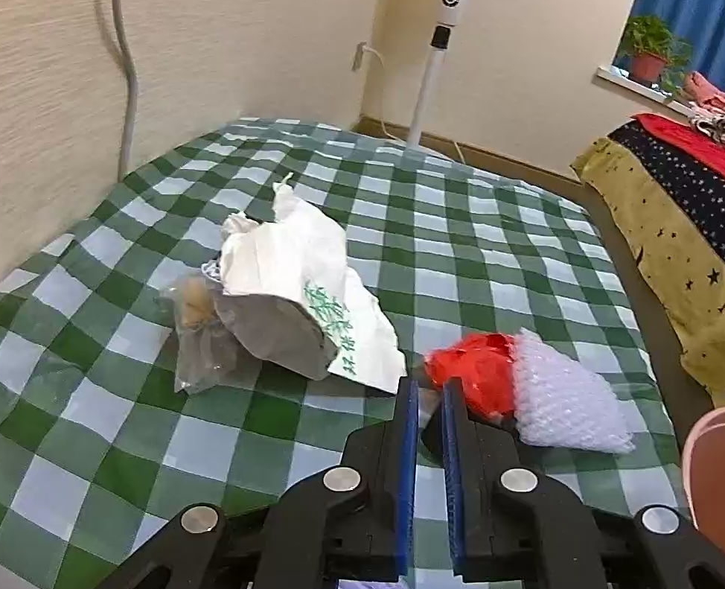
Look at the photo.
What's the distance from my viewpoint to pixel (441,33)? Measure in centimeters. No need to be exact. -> 114 centimeters
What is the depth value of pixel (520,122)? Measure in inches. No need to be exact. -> 57 inches
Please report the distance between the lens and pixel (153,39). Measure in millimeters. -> 333 millimeters
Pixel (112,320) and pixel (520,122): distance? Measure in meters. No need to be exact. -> 1.51 meters
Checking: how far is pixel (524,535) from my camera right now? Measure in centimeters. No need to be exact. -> 6 centimeters
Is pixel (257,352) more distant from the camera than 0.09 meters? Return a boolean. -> true
